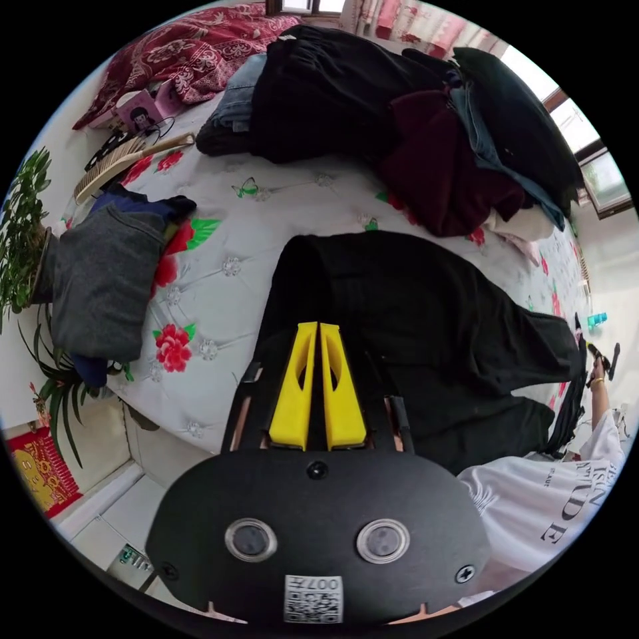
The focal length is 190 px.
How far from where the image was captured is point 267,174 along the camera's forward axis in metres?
0.249

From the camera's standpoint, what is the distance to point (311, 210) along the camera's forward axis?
0.834ft

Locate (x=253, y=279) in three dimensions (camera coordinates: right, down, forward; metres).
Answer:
(-0.095, -0.062, 0.242)

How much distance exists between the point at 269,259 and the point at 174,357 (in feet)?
0.666

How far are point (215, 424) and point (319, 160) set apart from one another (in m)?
0.466

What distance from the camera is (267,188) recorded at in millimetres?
248

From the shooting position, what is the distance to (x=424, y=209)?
249 millimetres

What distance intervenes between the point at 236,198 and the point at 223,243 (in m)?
0.085

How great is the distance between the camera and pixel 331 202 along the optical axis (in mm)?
258

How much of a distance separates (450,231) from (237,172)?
1.292 ft

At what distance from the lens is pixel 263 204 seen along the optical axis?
0.810 ft

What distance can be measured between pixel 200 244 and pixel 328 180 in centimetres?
23.2

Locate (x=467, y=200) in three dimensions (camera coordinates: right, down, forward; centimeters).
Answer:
(25.1, -21.6, 22.0)

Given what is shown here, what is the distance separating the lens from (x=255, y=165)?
247 mm

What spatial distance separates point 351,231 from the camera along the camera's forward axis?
25.9 centimetres

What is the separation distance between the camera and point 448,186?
21.3cm

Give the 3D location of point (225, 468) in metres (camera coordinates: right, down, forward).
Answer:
(-0.031, 0.045, 0.043)

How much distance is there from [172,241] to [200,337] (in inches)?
6.68
